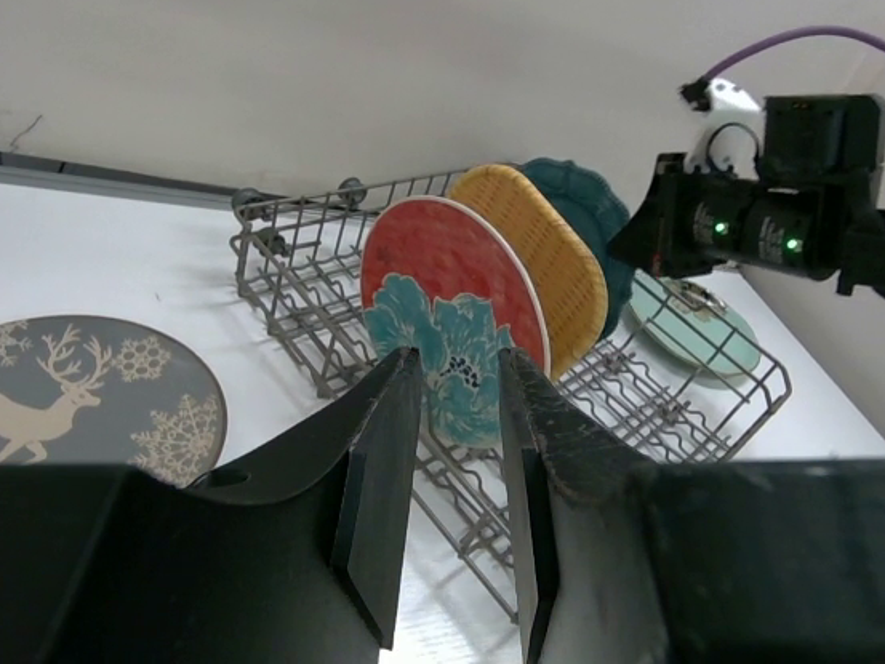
(1) Current distance from fingertips to the grey plate seen at (72, 388)? Measure in cm. Just the number.
Solution: 43.6
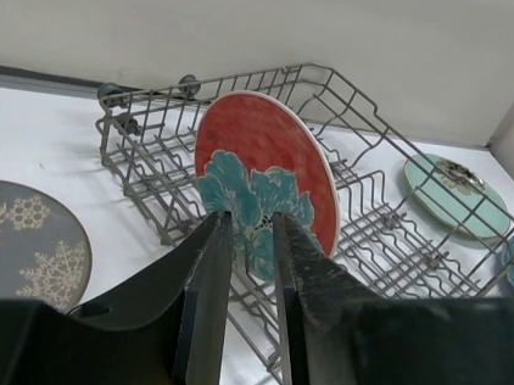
(2) Current distance from fingertips to the red plate seen at (261, 165)? Measure in cm. Just the number.
Solution: 33.2
